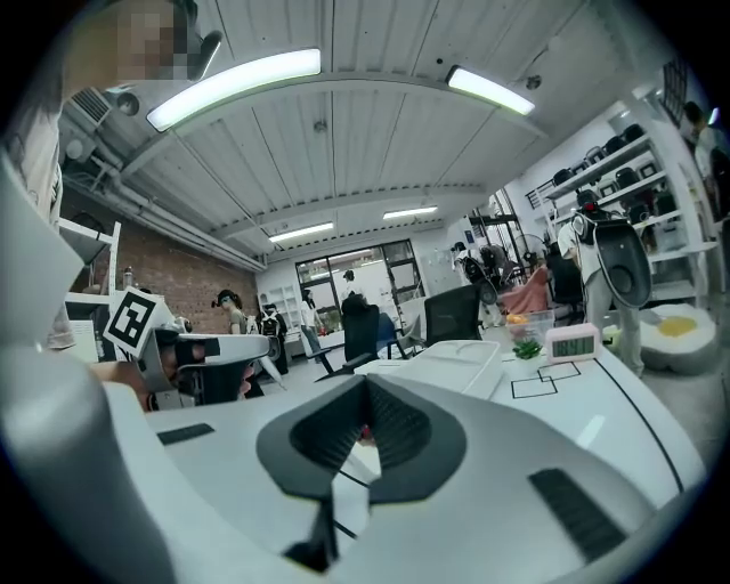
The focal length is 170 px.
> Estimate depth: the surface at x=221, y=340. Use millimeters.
145 mm.
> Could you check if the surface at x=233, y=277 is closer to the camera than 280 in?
yes
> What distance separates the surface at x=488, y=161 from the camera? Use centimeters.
Depth: 226.7 cm.
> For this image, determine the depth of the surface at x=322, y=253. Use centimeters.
The surface at x=322, y=253 sits about 423.0 cm away.
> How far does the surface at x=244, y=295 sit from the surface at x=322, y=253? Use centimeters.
They're about 211.3 cm apart.
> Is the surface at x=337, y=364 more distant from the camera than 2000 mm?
yes
